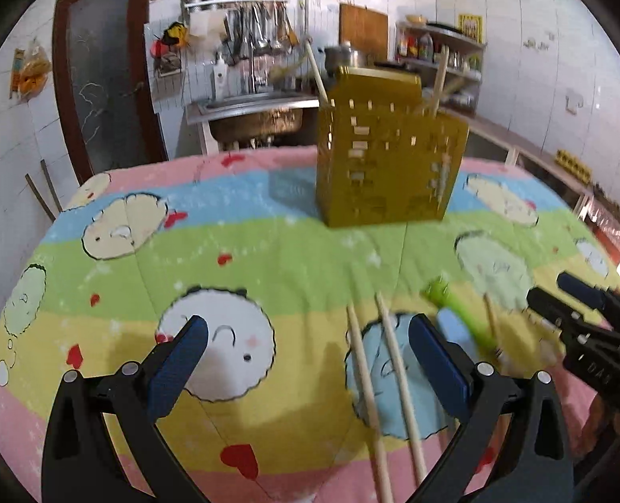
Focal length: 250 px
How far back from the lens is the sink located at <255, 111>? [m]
0.84
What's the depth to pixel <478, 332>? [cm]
16
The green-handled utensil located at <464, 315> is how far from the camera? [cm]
17
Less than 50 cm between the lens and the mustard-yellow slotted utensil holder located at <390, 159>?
yes
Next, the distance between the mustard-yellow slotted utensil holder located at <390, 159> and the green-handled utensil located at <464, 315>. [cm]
16
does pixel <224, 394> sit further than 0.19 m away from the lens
no
